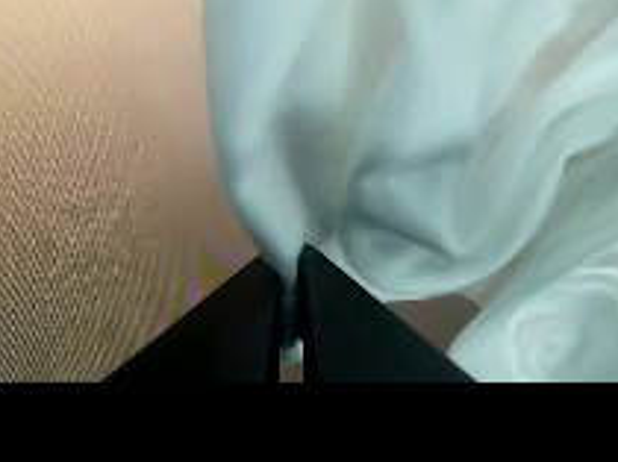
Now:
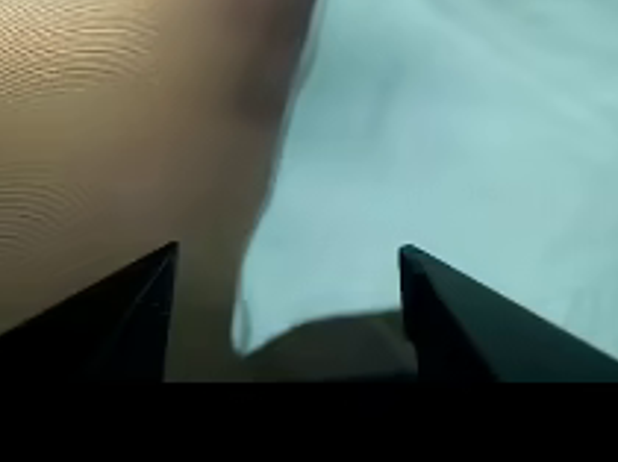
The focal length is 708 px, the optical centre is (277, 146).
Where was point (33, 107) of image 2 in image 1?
out of view
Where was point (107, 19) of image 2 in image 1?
out of view
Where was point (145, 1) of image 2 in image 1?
out of view
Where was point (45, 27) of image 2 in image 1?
out of view
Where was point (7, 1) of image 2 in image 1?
out of view
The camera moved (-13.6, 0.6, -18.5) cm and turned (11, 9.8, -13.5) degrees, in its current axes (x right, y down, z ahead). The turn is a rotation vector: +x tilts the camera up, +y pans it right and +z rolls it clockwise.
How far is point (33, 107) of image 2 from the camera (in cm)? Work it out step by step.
Same point in image 1: out of view, so can't triangulate
Estimated depth ≈ 20.7 cm
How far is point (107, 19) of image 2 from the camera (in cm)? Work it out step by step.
Same point in image 1: out of view, so can't triangulate
Estimated depth ≈ 20.5 cm
